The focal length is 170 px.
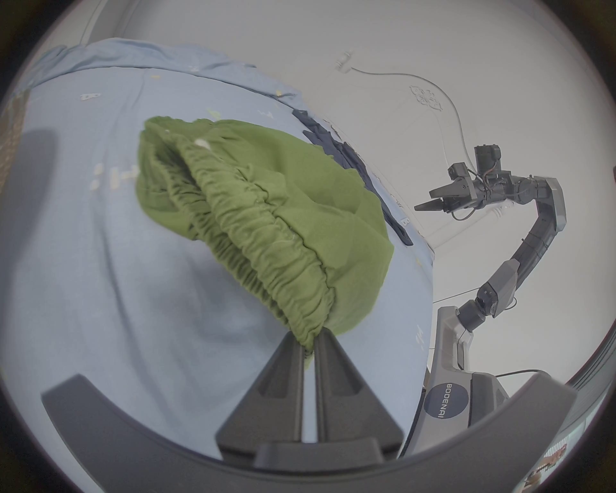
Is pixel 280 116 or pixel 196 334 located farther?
pixel 280 116

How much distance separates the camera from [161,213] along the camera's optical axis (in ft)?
0.307

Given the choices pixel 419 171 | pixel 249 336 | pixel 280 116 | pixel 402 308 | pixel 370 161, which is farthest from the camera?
pixel 370 161

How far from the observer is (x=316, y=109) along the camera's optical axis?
1005mm

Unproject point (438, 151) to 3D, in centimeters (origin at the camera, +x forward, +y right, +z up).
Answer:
(64.2, 66.6, 48.7)

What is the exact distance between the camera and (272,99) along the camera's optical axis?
545mm

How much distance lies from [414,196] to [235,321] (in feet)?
3.189

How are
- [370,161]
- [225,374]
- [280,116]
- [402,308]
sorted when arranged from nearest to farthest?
[225,374] → [402,308] → [280,116] → [370,161]

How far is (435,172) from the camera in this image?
0.680 meters

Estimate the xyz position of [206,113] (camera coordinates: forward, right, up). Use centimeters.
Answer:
(20.7, -17.3, 22.7)

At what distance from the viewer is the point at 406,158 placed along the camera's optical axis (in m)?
0.756

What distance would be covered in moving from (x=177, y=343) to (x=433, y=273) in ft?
2.733

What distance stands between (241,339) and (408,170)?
3.308 ft

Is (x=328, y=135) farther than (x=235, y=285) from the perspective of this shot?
Yes

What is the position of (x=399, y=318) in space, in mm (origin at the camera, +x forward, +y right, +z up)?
(235, 147, -115)

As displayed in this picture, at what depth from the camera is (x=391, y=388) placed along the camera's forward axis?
5.68 inches

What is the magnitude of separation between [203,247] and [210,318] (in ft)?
0.170

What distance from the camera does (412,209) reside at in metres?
0.807

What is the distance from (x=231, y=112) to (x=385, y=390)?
514 millimetres

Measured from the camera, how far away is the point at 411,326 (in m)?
0.247

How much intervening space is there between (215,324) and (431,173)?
3.339 ft

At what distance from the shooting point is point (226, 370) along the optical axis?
0.080 meters

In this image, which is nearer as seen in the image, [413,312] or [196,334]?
[196,334]
